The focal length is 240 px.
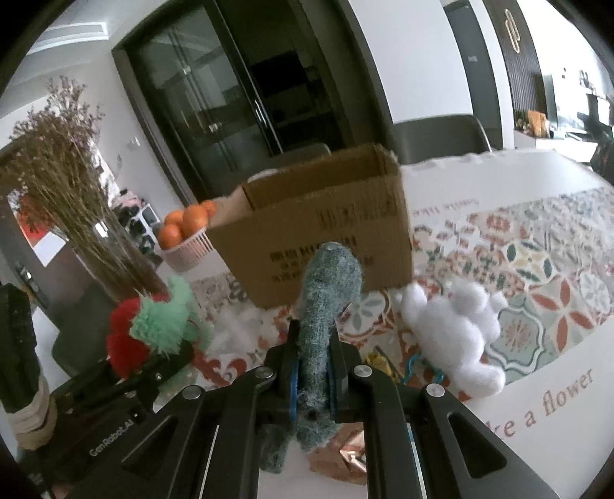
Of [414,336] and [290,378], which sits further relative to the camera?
[414,336]

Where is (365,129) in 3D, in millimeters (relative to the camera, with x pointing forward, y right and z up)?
(1409, 381, 929)

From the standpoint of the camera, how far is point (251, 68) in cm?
110.0

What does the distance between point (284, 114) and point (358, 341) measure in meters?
1.571

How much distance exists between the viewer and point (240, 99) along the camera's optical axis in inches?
47.28

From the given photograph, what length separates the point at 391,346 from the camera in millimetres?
241

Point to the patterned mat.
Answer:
[537, 276]

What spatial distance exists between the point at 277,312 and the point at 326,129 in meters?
1.494

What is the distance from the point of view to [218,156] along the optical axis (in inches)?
57.87

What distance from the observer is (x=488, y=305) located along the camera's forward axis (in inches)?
6.78

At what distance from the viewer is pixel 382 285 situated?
0.297m

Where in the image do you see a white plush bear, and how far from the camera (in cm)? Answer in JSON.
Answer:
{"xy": [452, 338], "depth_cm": 17.3}

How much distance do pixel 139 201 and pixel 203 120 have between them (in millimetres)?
820

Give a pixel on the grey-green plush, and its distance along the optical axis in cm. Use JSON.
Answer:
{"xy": [325, 299], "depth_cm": 10.3}

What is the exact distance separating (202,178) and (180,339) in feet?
5.793

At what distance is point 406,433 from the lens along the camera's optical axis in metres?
0.046

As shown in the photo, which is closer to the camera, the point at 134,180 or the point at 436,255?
the point at 436,255

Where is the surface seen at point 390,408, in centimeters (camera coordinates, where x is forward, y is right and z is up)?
(5.7, 2.3, -4.2)

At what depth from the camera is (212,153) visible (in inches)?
57.23

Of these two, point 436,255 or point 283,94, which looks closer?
point 436,255

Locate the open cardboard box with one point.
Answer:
(325, 238)
